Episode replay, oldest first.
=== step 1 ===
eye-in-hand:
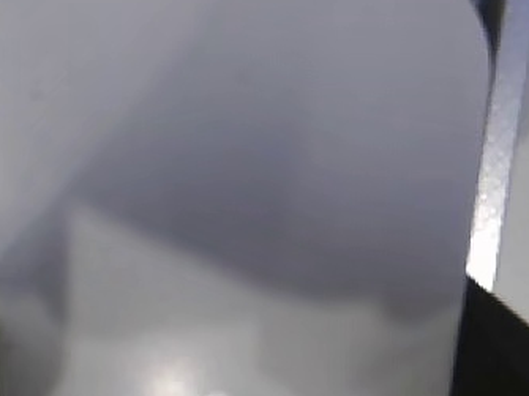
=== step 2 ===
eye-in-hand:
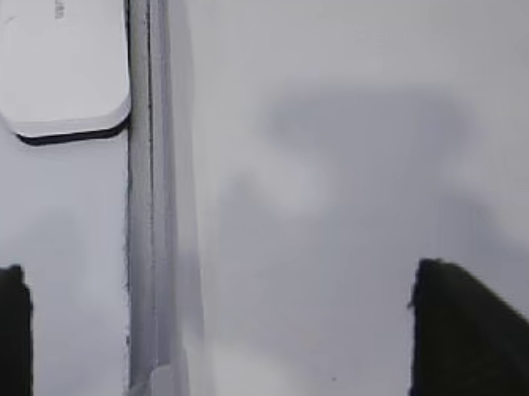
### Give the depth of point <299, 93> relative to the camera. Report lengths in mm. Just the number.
389

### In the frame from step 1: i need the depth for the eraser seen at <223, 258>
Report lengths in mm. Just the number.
95

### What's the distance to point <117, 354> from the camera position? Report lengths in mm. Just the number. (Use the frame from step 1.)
100

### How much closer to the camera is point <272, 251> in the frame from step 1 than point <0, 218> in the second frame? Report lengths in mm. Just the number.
243

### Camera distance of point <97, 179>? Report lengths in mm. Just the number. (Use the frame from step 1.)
91

